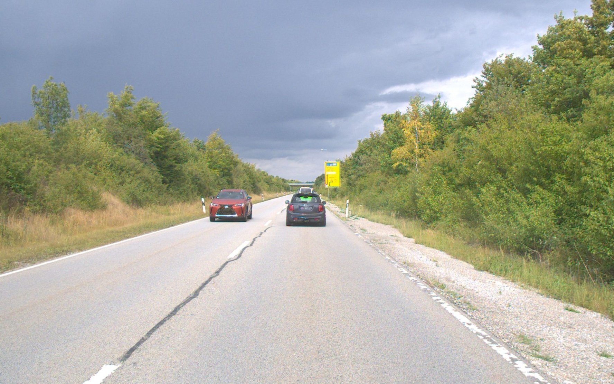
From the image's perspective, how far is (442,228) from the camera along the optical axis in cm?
2169

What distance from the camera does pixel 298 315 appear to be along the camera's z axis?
22.3 ft

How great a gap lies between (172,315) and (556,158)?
1115 cm

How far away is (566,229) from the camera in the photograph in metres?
11.9

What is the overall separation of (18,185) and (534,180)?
57.2 feet

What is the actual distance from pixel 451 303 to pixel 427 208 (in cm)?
1687

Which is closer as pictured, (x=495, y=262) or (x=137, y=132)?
(x=495, y=262)

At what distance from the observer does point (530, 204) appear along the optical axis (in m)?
14.3

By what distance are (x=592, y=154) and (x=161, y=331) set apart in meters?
9.15

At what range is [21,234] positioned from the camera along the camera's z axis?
16921 mm

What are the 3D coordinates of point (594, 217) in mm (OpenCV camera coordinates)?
(4995, 430, 9636)

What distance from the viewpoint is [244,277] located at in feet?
31.5

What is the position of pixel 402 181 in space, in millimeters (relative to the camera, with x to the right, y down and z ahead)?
(6024, -643, 34976)

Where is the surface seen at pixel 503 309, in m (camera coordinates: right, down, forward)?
(2.73, 1.55, 7.70)

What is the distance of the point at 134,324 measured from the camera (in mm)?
6308

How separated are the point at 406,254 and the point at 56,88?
21.8 m

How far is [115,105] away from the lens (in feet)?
128

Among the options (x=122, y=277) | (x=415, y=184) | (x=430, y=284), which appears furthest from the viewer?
(x=415, y=184)

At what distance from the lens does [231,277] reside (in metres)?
9.67

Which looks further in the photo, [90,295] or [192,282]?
[192,282]

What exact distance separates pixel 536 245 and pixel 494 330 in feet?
28.9

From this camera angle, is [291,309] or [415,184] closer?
[291,309]

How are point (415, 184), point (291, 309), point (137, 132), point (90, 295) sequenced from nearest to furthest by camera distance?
point (291, 309), point (90, 295), point (415, 184), point (137, 132)
